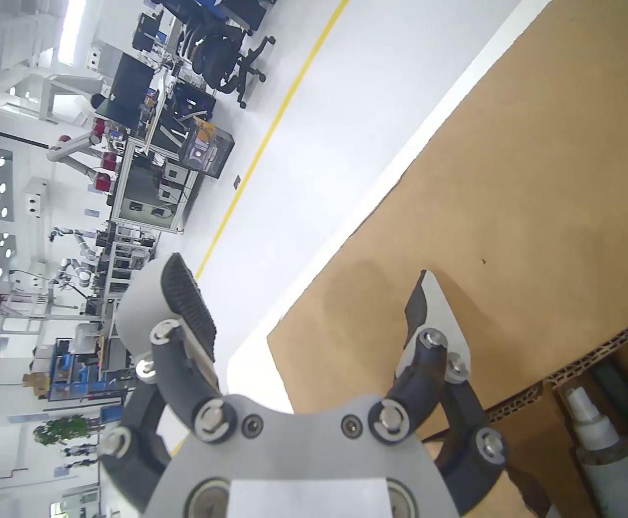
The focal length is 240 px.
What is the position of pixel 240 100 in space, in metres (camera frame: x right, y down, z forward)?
(-0.692, -1.691, 2.401)

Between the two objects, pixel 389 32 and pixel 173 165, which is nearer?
pixel 389 32

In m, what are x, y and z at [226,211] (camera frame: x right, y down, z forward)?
(-0.801, -0.507, 2.355)

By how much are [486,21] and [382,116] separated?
0.519 metres

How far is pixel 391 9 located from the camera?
1178mm

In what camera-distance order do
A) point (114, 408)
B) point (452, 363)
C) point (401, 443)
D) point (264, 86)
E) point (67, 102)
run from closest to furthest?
point (401, 443) < point (452, 363) < point (264, 86) < point (67, 102) < point (114, 408)

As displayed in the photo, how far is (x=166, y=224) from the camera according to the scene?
3.316 m

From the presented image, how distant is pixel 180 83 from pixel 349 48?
2.753 m

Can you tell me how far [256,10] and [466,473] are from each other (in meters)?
3.760

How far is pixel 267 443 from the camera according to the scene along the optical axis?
0.056m

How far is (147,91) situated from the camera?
8.221ft

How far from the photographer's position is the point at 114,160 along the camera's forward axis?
3096 millimetres

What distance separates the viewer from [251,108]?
230.8 centimetres

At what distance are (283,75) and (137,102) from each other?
1.751 meters

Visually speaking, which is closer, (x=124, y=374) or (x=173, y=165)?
(x=173, y=165)

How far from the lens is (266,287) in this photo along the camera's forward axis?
1.640 meters

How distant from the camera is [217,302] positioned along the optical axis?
220.3 centimetres

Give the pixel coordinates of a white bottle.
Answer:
(588, 431)
